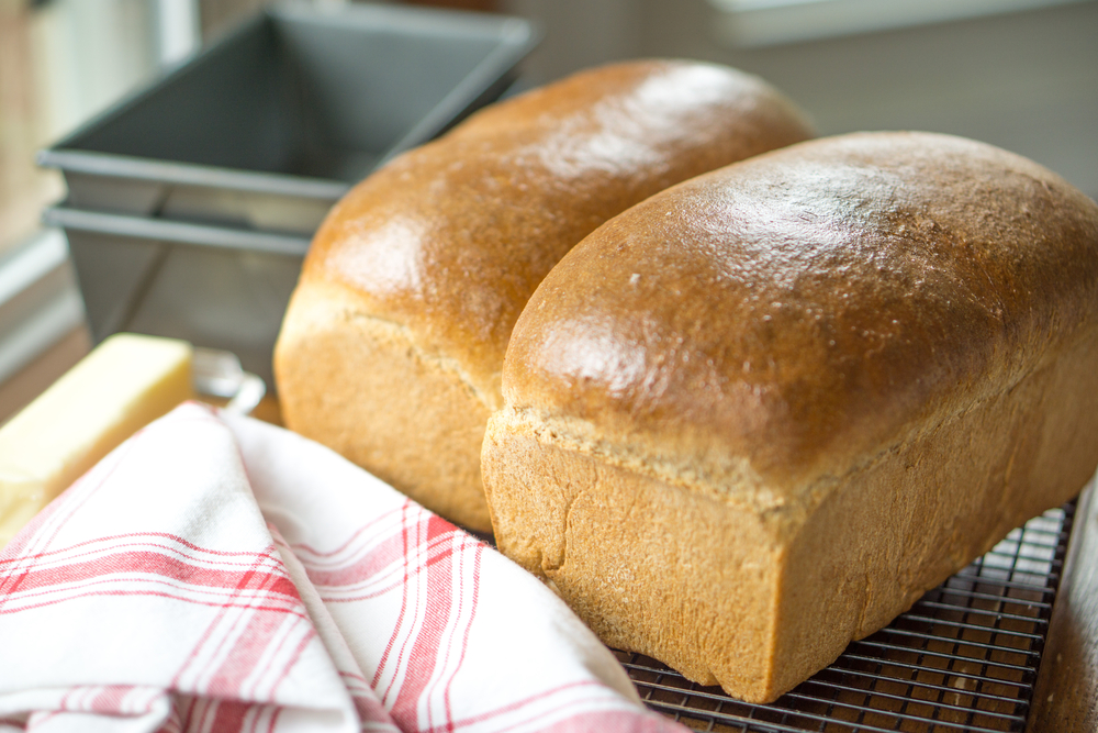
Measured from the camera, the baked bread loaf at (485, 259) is 57.2 centimeters away.
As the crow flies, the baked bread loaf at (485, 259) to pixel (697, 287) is 10.1 centimeters.
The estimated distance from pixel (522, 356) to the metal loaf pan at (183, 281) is 24.0 centimeters.
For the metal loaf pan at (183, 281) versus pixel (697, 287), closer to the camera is pixel (697, 287).
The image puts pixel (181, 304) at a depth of 70.3 centimeters.
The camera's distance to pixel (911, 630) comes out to 55.8 centimeters.
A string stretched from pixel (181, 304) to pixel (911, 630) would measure 35.5 centimeters.
